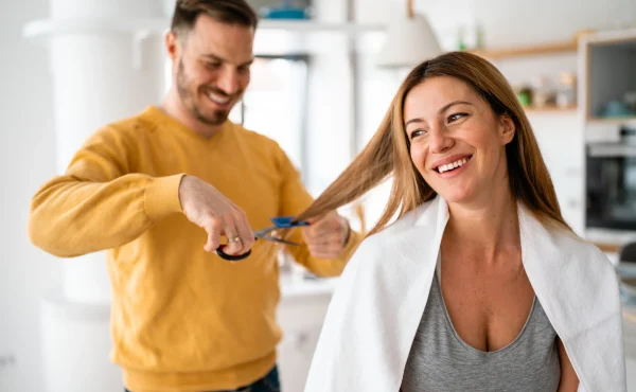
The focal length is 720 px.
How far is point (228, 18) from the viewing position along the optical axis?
1.70 m

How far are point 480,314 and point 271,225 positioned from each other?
65 centimetres

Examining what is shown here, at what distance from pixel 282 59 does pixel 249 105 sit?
0.51 m

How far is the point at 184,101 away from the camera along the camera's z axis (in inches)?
68.9

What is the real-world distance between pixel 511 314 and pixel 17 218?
3.00 m

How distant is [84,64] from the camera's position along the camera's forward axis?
2891mm

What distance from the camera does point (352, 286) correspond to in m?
1.35

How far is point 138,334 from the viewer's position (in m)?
1.64

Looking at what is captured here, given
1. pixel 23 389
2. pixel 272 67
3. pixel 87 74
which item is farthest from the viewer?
pixel 272 67

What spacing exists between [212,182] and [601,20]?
3823 mm

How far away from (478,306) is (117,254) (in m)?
0.85

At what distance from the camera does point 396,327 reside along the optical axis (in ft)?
4.31

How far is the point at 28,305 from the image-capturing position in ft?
12.3

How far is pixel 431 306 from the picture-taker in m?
1.33

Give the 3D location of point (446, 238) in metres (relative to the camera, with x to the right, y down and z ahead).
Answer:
(0.26, 0.09, 1.44)

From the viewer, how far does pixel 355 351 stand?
133 cm

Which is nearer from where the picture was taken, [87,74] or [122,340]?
[122,340]

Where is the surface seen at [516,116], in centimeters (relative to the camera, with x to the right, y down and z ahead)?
(40, -16, 144)

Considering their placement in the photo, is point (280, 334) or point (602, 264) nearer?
point (602, 264)

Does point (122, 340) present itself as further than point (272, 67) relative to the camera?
No

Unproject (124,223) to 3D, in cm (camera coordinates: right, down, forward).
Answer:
(-36, 5, 135)

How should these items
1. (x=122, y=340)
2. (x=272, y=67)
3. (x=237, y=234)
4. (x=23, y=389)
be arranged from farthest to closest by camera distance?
(x=272, y=67), (x=23, y=389), (x=122, y=340), (x=237, y=234)

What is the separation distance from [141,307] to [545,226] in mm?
903
